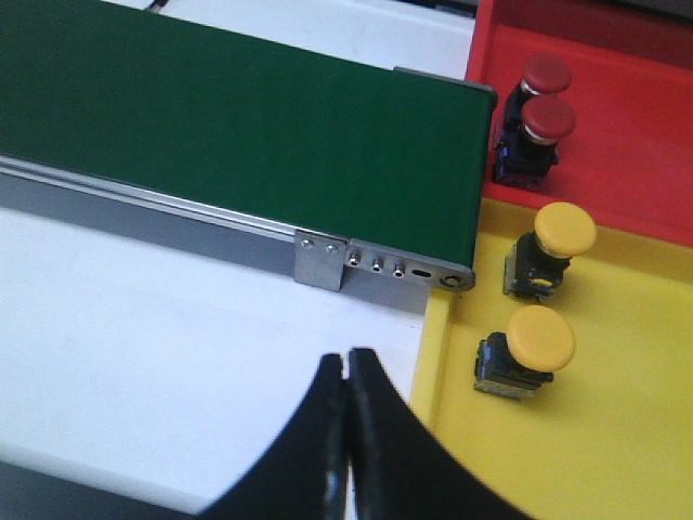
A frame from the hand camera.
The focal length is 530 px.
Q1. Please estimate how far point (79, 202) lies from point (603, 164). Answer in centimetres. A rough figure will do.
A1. 42cm.

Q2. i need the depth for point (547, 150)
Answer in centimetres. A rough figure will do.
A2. 39cm.

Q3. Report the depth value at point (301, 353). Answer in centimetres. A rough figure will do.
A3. 36cm.

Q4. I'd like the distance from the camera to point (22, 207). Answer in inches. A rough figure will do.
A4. 15in.

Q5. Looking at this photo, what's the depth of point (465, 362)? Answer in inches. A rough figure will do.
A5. 14in.

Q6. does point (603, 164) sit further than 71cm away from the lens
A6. Nope.

